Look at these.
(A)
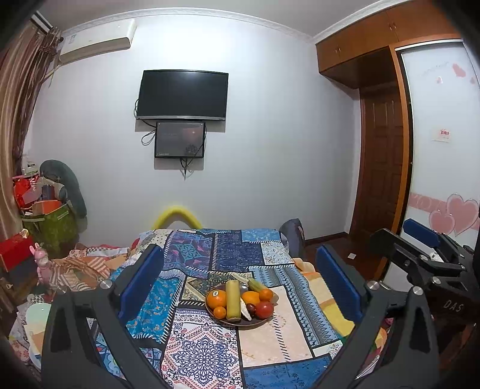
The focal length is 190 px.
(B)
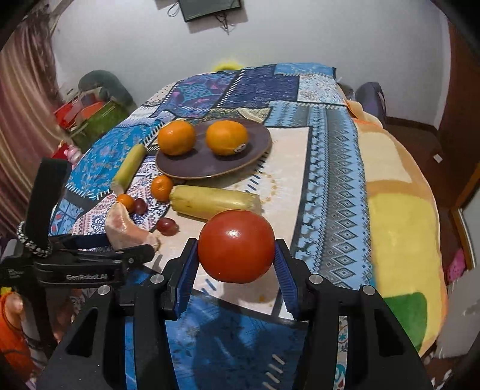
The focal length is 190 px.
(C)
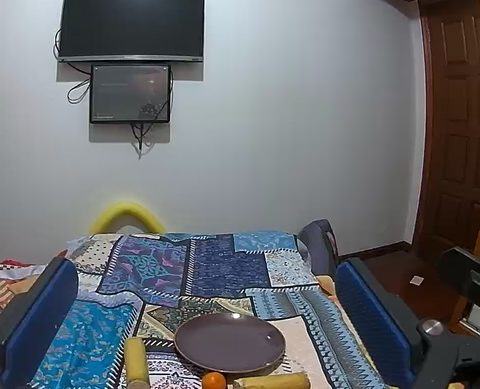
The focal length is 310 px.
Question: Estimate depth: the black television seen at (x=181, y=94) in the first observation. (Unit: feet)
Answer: ~4 ft

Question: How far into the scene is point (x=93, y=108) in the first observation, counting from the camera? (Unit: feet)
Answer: ~4 ft

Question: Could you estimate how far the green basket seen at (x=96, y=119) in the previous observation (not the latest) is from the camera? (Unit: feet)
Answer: ~4 ft

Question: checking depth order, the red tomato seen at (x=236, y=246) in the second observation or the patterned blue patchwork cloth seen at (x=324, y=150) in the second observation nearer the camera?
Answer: the red tomato

